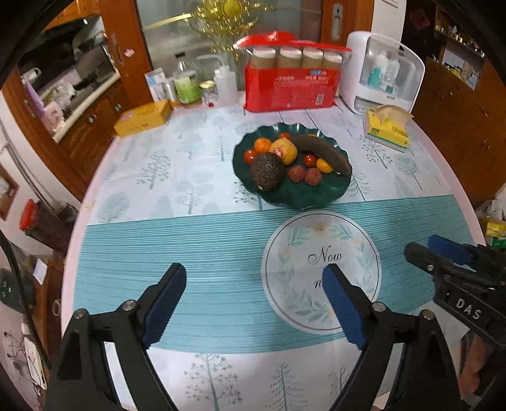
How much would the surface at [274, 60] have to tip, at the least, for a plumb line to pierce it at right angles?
83 deg

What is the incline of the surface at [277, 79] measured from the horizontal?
83 deg

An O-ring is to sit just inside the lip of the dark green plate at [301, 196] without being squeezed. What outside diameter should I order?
8.7 inches

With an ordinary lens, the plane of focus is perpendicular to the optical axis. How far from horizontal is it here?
33 deg

